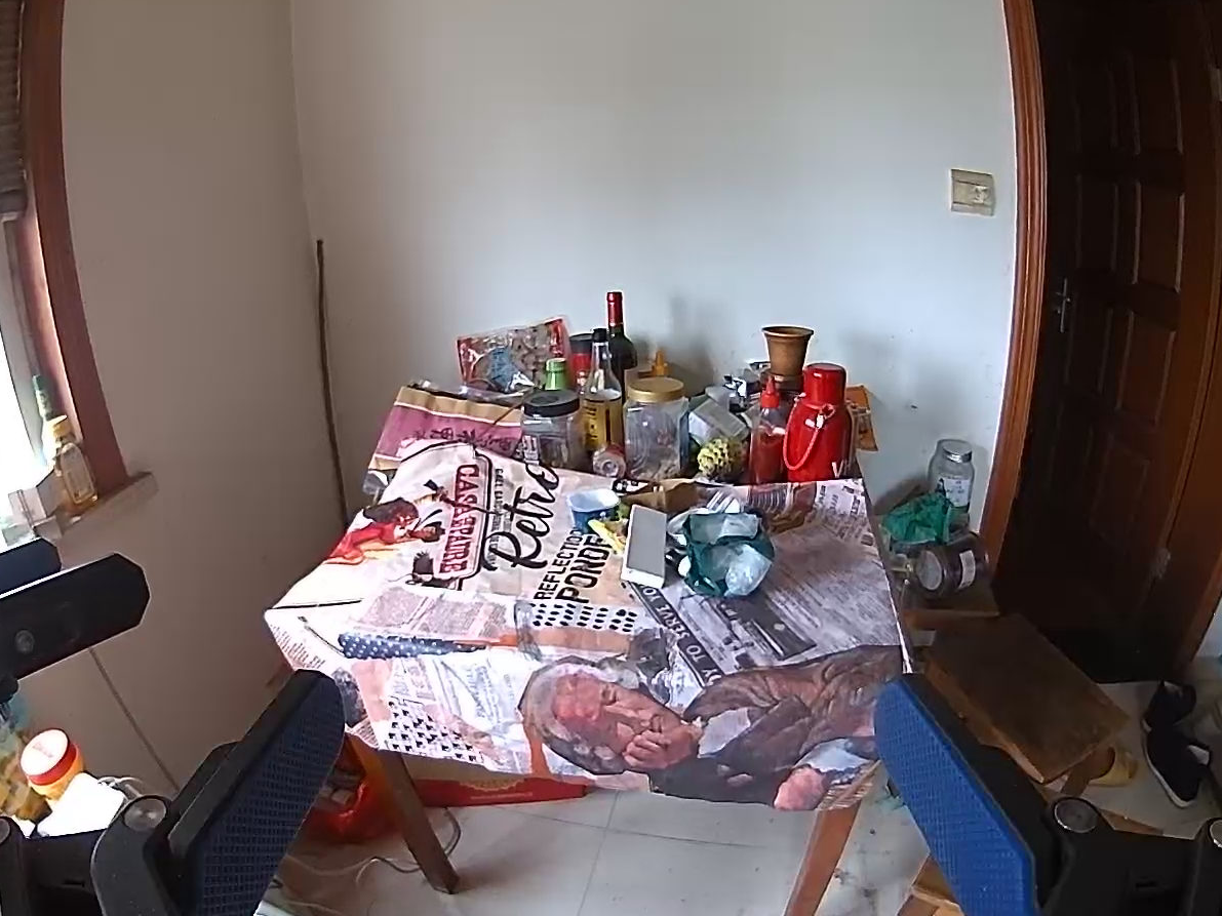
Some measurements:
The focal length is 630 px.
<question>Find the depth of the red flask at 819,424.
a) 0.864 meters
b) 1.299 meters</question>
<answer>a</answer>
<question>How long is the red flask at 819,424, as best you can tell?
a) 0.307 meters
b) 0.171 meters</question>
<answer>b</answer>
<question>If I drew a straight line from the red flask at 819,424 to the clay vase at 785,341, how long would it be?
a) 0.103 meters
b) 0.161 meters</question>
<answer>b</answer>
